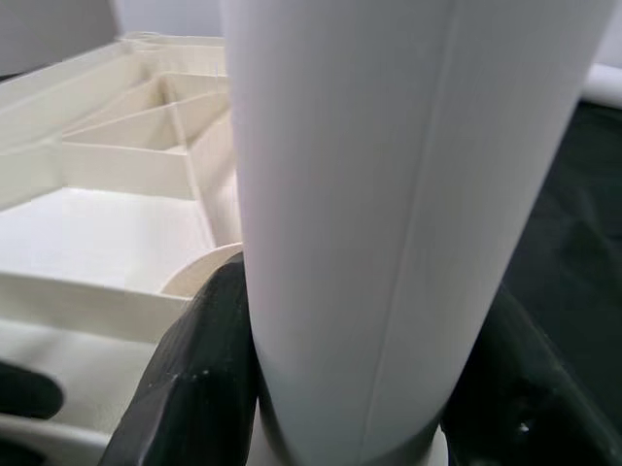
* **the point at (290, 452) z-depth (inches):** 2.6
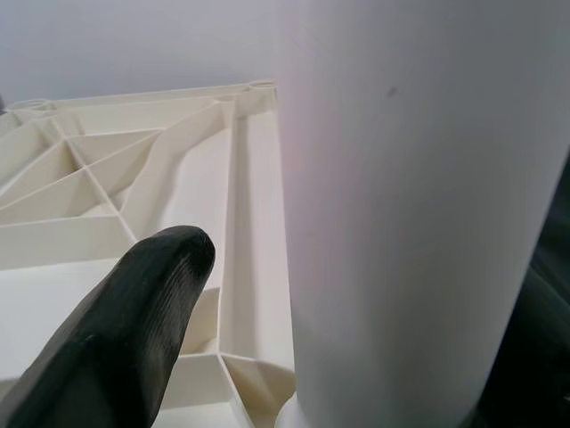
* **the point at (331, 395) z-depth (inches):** 2.5
